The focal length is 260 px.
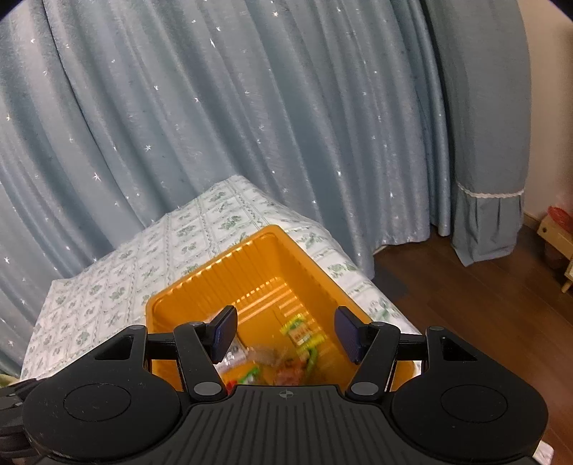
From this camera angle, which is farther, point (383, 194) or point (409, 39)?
point (383, 194)

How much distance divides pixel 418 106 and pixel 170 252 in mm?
1064

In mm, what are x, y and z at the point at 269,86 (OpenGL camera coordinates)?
(-48, 513, -743)

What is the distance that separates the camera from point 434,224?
1281mm

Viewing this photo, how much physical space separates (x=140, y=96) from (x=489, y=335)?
150.2cm

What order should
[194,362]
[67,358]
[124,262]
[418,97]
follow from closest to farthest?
1. [194,362]
2. [67,358]
3. [124,262]
4. [418,97]

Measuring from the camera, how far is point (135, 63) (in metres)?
0.539

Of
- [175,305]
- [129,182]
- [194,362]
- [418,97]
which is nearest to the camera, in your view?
[194,362]

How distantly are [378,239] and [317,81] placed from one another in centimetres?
85.8

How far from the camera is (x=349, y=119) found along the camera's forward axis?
35.74 inches

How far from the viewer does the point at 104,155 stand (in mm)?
608

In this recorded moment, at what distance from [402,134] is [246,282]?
3.178ft

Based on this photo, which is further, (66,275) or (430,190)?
(430,190)

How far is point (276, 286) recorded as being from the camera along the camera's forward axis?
36.5cm

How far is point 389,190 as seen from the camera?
1.160 metres

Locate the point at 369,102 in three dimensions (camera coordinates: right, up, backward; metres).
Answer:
(0.331, 0.572, -0.906)

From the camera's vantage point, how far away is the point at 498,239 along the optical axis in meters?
0.974

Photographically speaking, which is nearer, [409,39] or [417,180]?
[409,39]

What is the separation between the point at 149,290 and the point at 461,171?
119.0 cm

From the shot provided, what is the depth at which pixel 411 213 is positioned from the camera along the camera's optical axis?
120.9 cm

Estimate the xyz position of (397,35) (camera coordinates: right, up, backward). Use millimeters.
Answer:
(424, 798, -707)

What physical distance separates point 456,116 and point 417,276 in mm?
753

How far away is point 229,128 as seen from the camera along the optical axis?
757mm
